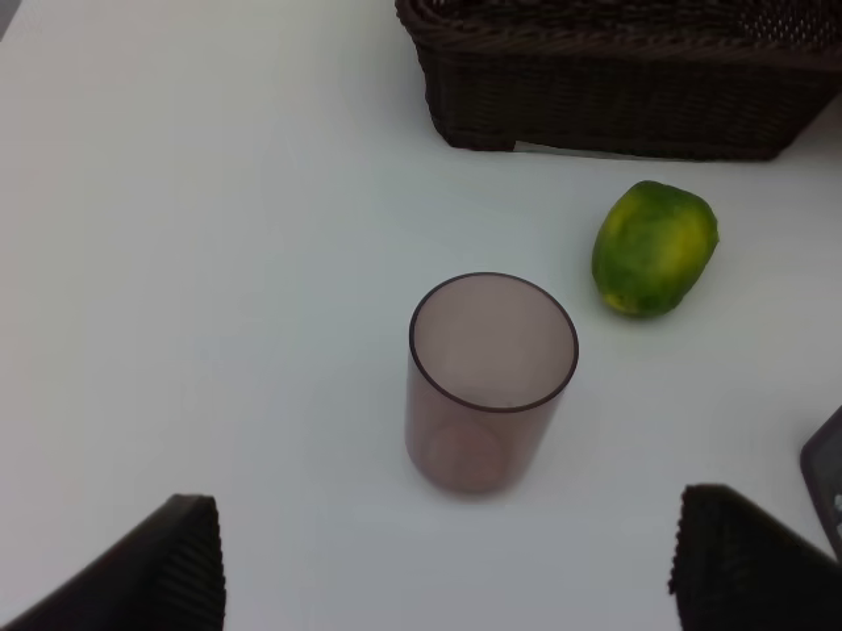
Question: What depth would a depth sensor at the camera report for the green round fruit at (654,249)?
Answer: 42.8 centimeters

Question: How much is the width of the green round fruit at (654,249)?
Answer: 6.0 centimeters

Question: Camera-to-translucent mauve plastic cup at (490,381) range?
Answer: 38.6 centimeters

